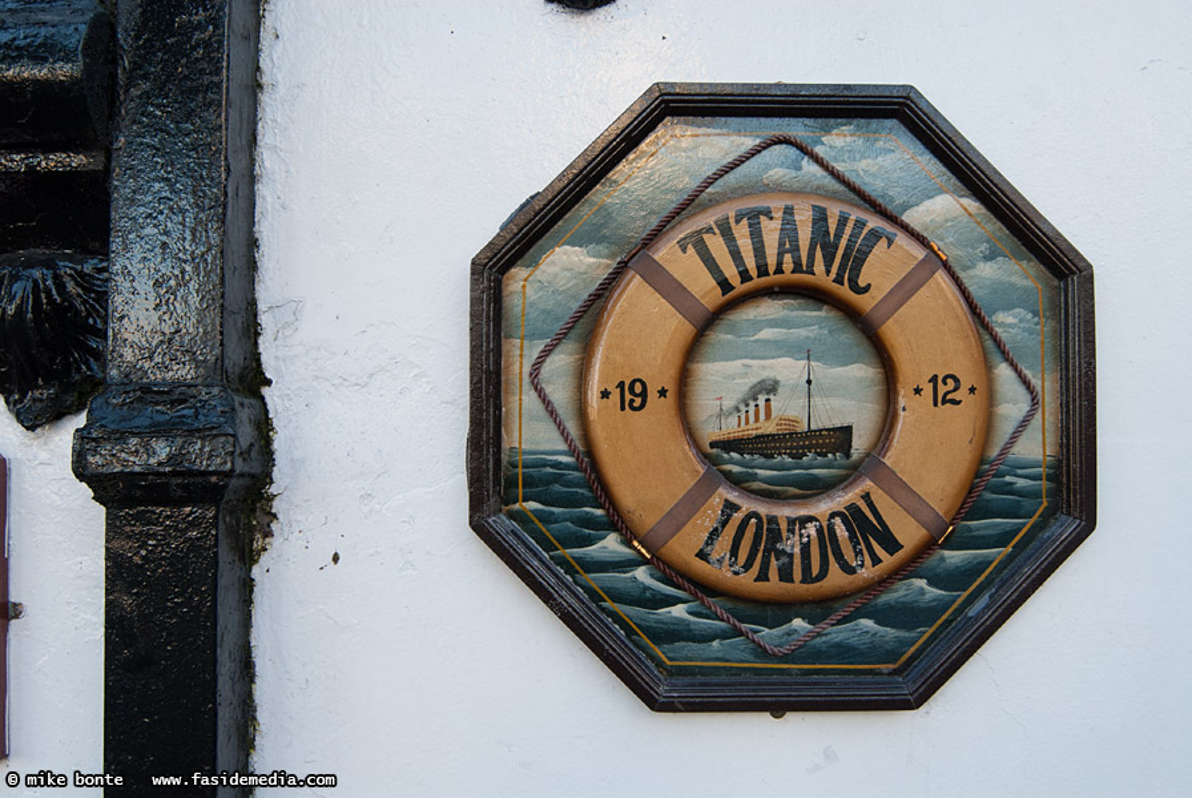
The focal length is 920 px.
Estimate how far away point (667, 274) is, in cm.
86.5
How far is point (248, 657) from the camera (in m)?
0.870
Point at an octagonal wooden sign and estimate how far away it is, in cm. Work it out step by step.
Pixel: (782, 398)
Edges: (554, 185), (1011, 611)
Size in pixels = √((1011 - 554)² + (611 - 185)²) = 625 px
Actual size ≈ 59.9 cm
Distance = focal length · actual size / size in pixels = 920 · 59.9 / 625 = 88.2 cm
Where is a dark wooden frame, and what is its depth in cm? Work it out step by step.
Pixel: (1070, 398)
Edges: (708, 84), (857, 706)
Size in pixels = √((857 - 708)² + (706 - 84)²) = 640 px
Actual size ≈ 61.1 cm
Distance = focal length · actual size / size in pixels = 920 · 61.1 / 640 = 87.8 cm
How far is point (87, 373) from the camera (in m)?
0.882
